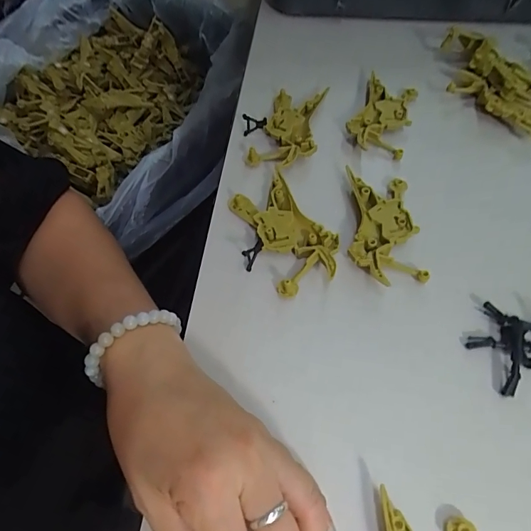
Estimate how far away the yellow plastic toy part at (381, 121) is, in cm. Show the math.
Edges: (412, 87), (387, 151)
Physical size ≈ 5.9 cm
Apparent size = sqrt((412 - 387)^2 + (151 - 87)^2) = 69 px
Focal length ≈ 410 px
Distance = focal length * physical size / apparent size = 410 * 5.9 / 69 = 35.1 cm
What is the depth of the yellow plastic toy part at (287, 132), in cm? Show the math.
Edges: (246, 163), (328, 88)
Physical size ≈ 9.6 cm
Apparent size = sqrt((328 - 246)^2 + (163 - 88)^2) = 111 px
Distance = focal length * physical size / apparent size = 410 * 9.6 / 111 = 35.5 cm
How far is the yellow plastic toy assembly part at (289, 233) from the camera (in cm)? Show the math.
Edges: (231, 198), (333, 276)
Physical size ≈ 9.3 cm
Apparent size = sqrt((333 - 231)^2 + (276 - 198)^2) = 128 px
Distance = focal length * physical size / apparent size = 410 * 9.3 / 128 = 29.8 cm
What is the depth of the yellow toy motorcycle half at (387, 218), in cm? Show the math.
Edges: (347, 165), (426, 281)
Physical size ≈ 10.1 cm
Apparent size = sqrt((426 - 347)^2 + (281 - 165)^2) = 140 px
Distance = focal length * physical size / apparent size = 410 * 10.1 / 140 = 29.6 cm
